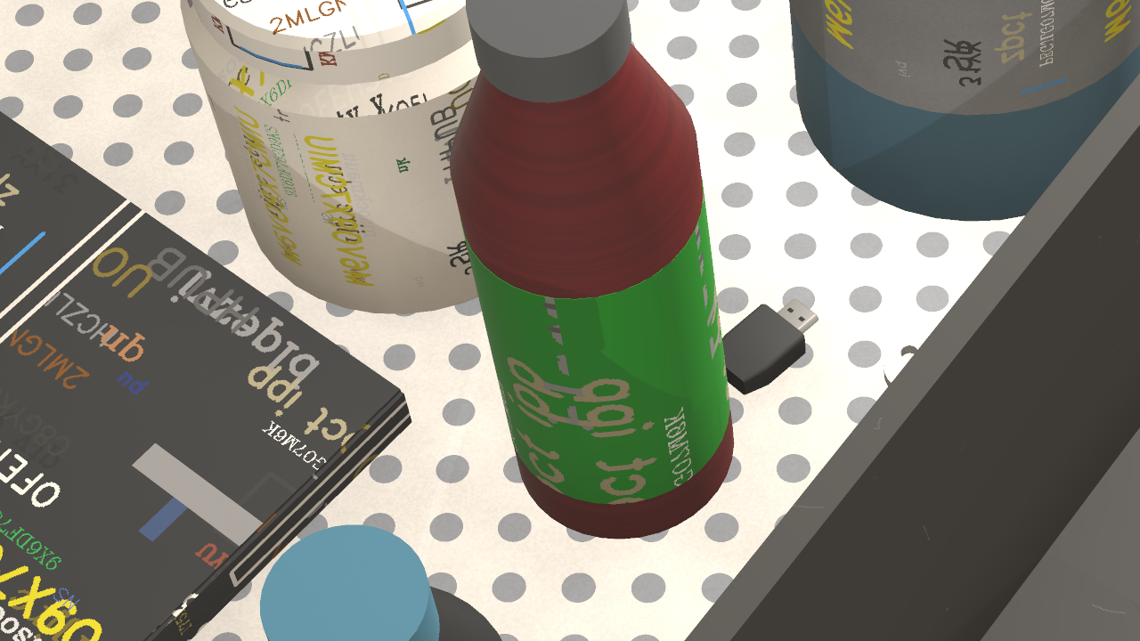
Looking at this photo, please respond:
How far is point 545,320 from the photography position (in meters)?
0.610

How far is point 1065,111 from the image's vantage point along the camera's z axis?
68.9 cm

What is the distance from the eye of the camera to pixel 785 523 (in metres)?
0.534

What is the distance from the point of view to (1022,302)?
0.568m

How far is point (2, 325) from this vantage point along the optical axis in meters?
0.715

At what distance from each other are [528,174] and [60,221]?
0.620ft

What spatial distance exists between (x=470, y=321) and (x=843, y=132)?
9.9cm

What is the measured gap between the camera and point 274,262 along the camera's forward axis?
72.1 centimetres

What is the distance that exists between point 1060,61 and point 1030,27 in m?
0.017

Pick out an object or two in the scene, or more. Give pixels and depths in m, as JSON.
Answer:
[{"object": "bottle", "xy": [592, 267], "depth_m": 0.594}]

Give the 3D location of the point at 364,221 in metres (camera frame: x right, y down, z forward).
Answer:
(-0.046, -0.022, 0.683)

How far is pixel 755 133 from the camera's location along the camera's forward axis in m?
0.739

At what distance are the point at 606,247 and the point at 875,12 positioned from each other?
112 millimetres

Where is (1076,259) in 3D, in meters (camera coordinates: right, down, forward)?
(0.097, -0.012, 0.583)

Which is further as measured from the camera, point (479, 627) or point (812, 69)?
point (812, 69)

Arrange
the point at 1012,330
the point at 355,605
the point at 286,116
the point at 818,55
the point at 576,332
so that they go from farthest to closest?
the point at 818,55 → the point at 286,116 → the point at 576,332 → the point at 1012,330 → the point at 355,605

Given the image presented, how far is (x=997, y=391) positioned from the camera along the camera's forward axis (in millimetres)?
580

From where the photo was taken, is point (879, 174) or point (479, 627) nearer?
point (479, 627)
